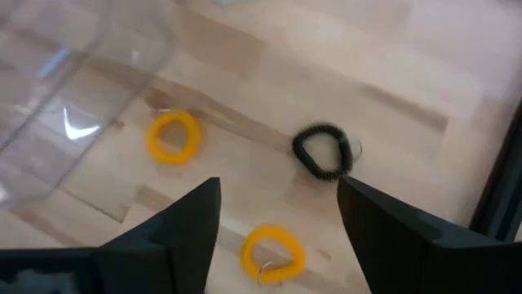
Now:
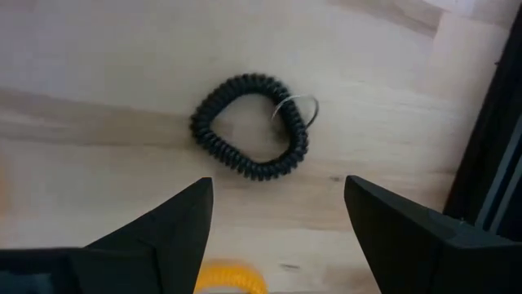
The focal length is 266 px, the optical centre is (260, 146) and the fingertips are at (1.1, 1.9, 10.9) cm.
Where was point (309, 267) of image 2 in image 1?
[338, 261]
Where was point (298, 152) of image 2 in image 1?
[345, 170]
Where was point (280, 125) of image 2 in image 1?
[339, 154]
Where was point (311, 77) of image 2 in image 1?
[360, 133]
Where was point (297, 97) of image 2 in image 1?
[350, 141]
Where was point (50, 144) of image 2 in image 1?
[228, 131]
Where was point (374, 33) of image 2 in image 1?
[401, 121]
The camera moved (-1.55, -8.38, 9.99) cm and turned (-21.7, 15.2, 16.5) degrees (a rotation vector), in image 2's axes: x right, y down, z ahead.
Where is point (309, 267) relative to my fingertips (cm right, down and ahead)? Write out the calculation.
Match in image 1: (338, 261)
Lens distortion: small
Corrected for the turn = (338, 261) rotated by (21.7, -15.2, -16.5) degrees = (275, 138)
Shift in y = 138 - 267 = -129 px
Pixels from centre = 138 - 146 = -8 px
Depth = (focal length * move down - pixels from centre * move ahead) / shift = (266 * (-8.38) - (-8) * 9.99) / (-129) = (-2229.08 - (-79.92)) / (-129) = -2149.16 / (-129) = 16.7 cm
Right of the camera = (x - centre x) * depth / focal length = (309 - 260) * 16.7 / 266 = 3.1 cm
Down from the camera = (y - centre y) * depth / focal length = (267 - 146) * 16.7 / 266 = 7.6 cm
Offset = (right, down, depth) - fingertips = (3.1, 7.6, 16.7) - (1.1, 1.9, 10.9) = (2.0, 5.7, 5.8) cm
Between the fingers? no
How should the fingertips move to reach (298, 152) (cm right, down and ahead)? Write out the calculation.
Match in image 1: (345, 170)
Lens distortion: small
Corrected for the turn = (345, 170) rotated by (21.7, -15.2, -16.5) degrees = (263, 54)
Shift in y = 54 - 152 = -98 px
Pixels from centre = 54 - 146 = -92 px
Depth = (focal length * move down - pixels from centre * move ahead) / shift = (266 * (-8.38) - (-92) * 9.99) / (-98) = (-2229.08 - (-919.08)) / (-98) = -1310 / (-98) = 13.4 cm
Right of the camera = (x - centre x) * depth / focal length = (298 - 260) * 13.4 / 266 = 1.9 cm
Down from the camera = (y - centre y) * depth / focal length = (152 - 146) * 13.4 / 266 = 0.3 cm
Offset = (right, down, depth) - fingertips = (1.9, 0.3, 13.4) - (1.1, 1.9, 10.9) = (0.8, -1.6, 2.5) cm
Between the fingers? no
